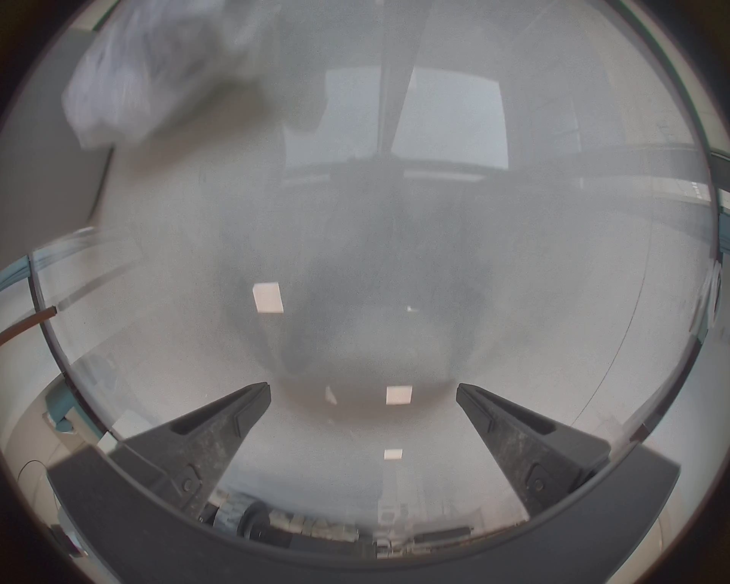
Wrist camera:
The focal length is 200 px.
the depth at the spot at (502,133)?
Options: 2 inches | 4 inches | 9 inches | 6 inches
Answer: 2 inches
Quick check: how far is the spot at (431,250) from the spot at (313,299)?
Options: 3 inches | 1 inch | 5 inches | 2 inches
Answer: 2 inches
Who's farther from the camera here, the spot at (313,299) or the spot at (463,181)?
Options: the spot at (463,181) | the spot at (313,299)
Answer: the spot at (313,299)
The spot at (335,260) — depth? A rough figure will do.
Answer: 3 inches
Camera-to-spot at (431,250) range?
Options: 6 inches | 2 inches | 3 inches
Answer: 3 inches
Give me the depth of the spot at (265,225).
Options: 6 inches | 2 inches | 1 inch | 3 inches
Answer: 3 inches
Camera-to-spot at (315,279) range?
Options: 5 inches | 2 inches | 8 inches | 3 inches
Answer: 3 inches
